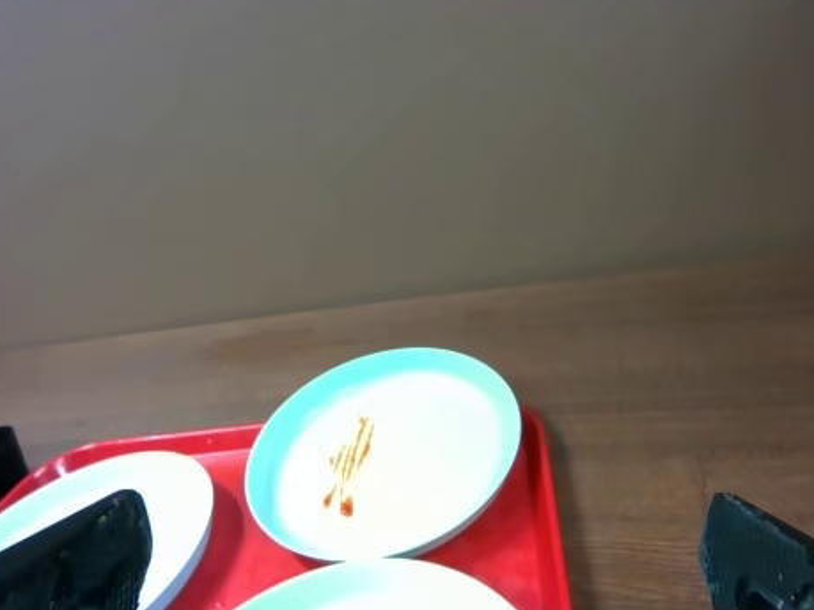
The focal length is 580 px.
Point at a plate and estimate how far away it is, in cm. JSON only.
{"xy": [385, 449], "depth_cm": 39.9}
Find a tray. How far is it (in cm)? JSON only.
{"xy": [504, 550], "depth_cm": 31.3}
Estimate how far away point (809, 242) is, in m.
0.565
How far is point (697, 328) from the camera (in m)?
0.473
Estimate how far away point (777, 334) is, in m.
0.444
